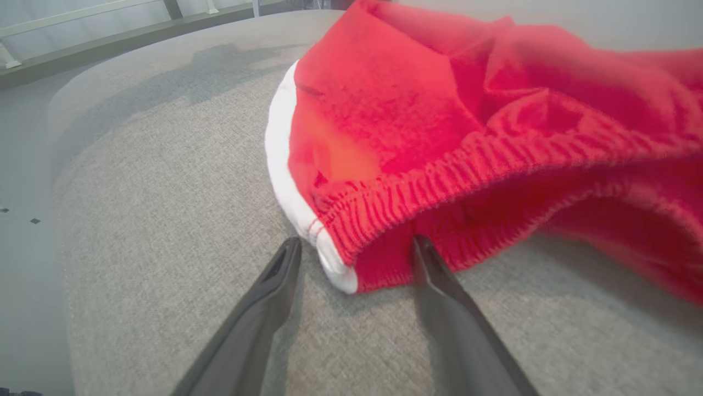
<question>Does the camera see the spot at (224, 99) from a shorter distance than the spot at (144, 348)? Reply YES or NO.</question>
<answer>NO</answer>
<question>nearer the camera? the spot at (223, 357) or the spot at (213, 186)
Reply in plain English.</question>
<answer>Between the spot at (223, 357) and the spot at (213, 186), the one closer to the camera is the spot at (223, 357).</answer>
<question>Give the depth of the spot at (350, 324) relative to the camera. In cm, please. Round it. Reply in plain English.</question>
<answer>Measured from the camera, the spot at (350, 324) is 10 centimeters away.</answer>
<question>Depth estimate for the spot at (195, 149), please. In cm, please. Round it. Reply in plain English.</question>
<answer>The z-distance from the camera to the spot at (195, 149) is 19 centimeters.</answer>
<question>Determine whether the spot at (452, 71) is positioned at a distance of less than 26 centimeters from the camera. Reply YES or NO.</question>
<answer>YES</answer>
